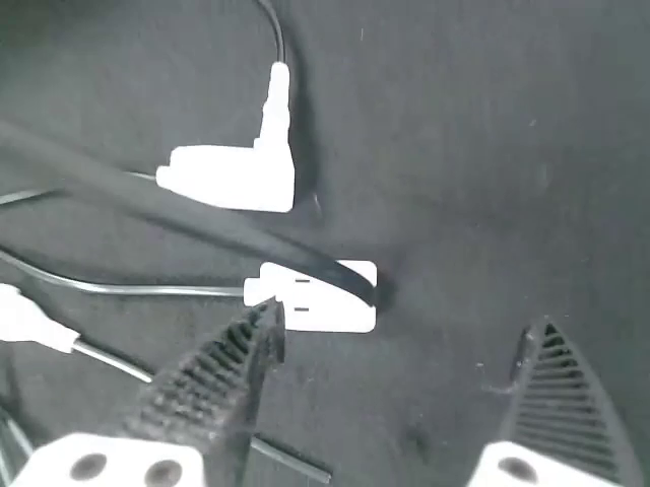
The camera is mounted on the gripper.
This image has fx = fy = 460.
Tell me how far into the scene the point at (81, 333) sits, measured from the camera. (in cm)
Approximately 21.1 cm
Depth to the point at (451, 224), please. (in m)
Approximately 0.202 m
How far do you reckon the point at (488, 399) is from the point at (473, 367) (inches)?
Approximately 0.6 in
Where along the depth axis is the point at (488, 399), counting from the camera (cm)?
Approximately 20.5 cm
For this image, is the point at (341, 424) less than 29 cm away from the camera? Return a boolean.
True
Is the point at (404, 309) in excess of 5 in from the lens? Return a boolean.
True
